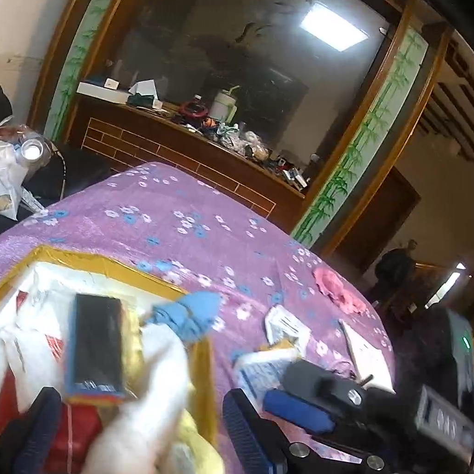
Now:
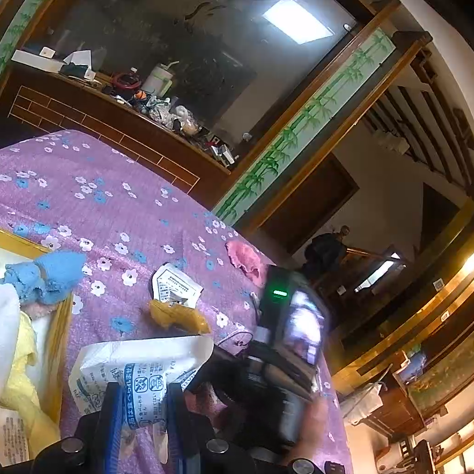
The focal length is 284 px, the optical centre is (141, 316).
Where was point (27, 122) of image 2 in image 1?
[102, 154]
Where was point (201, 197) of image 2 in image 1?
[281, 224]
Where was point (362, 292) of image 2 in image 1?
[432, 308]
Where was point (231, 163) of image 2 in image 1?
[303, 186]
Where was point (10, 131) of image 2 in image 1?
[88, 163]
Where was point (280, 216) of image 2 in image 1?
[349, 235]
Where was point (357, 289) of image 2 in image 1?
[427, 305]
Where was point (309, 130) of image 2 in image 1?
[371, 146]
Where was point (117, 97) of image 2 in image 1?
[188, 126]
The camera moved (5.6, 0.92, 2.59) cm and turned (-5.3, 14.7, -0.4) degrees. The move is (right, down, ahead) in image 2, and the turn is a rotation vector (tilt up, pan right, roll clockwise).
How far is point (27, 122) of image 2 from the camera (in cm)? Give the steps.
Same point in image 1: (102, 154)
Lens distortion: too large to triangulate
Depth by eye ≈ 104.4 cm
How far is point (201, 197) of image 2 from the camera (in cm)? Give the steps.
Same point in image 1: (281, 224)
Lens distortion: too large to triangulate
Depth by eye ≈ 127.0 cm
